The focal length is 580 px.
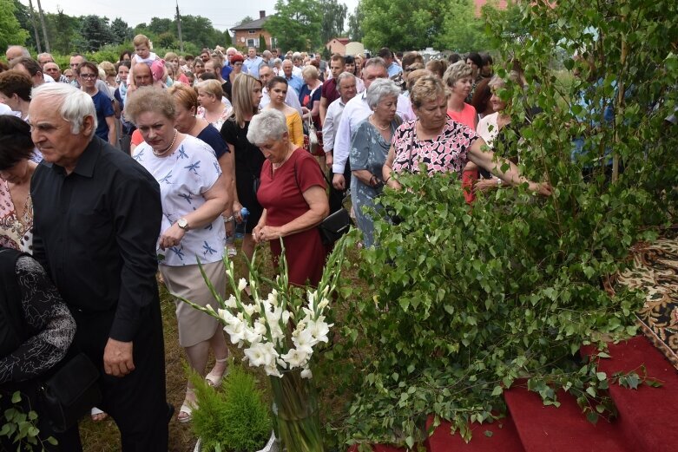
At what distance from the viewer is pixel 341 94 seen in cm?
732

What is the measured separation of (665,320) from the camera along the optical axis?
262cm

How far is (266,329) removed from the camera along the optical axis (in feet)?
7.52

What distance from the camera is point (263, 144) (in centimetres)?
402

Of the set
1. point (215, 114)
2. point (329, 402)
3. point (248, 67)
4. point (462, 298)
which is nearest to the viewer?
point (462, 298)

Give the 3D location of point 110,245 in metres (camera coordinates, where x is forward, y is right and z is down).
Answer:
(2.79, -1.10, 0.10)

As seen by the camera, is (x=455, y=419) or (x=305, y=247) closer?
(x=455, y=419)

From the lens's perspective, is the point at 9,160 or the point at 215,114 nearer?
the point at 9,160

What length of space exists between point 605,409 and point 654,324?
1.58ft

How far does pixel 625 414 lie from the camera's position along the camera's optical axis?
231 centimetres

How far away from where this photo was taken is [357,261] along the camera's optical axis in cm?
416

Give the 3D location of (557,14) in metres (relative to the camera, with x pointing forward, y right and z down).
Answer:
(2.90, 1.10, -1.07)

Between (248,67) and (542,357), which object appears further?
(248,67)

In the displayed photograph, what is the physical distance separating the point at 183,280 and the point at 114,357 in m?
1.02

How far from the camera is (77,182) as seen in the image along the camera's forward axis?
108 inches

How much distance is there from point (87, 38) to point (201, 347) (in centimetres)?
6476

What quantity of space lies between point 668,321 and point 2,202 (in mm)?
3574

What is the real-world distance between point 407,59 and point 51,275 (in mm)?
7156

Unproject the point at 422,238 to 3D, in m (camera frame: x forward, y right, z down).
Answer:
(2.82, 0.41, 0.06)

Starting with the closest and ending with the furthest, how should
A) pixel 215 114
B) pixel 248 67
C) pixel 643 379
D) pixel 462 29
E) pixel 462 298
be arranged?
pixel 643 379 < pixel 462 298 < pixel 215 114 < pixel 248 67 < pixel 462 29

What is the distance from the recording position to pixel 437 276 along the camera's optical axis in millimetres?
2775

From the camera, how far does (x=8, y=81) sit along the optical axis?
16.9 feet

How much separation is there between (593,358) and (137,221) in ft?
7.23
